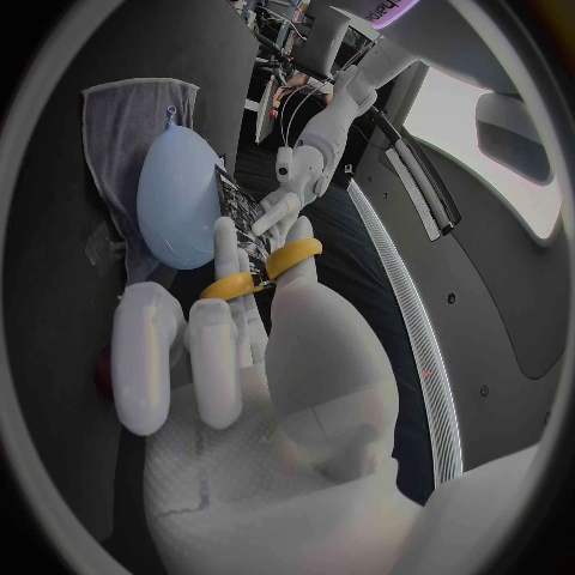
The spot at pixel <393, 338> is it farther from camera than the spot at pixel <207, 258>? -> yes
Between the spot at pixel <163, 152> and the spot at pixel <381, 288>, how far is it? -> 68.0 inches
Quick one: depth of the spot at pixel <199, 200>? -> 7.3 inches
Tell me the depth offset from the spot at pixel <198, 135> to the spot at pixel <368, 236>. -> 67.4 inches
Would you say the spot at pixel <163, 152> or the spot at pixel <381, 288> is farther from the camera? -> the spot at pixel <381, 288>
